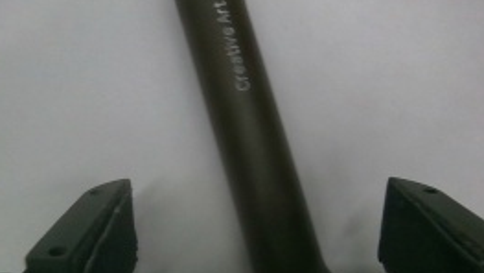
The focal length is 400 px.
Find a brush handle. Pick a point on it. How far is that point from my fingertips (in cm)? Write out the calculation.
Where the fingertips would meet: pixel (253, 207), depth: about 11.4 cm
Brush handle: pixel (288, 264), depth: about 10.1 cm
Forward = object depth - fingertip depth = 10.1 - 11.4 = -1.3 cm
Right of the fingertips: about 0.8 cm
Down from the fingertips: about 1.4 cm
Straight-line distance = sqrt(forward^2 + right^2 + down^2) = sqrt((-1.3)^2 + 0.8^2 + 1.4^2) = 2.1 cm
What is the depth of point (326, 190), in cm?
12.0
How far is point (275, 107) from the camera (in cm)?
10.7
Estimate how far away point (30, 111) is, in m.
0.117
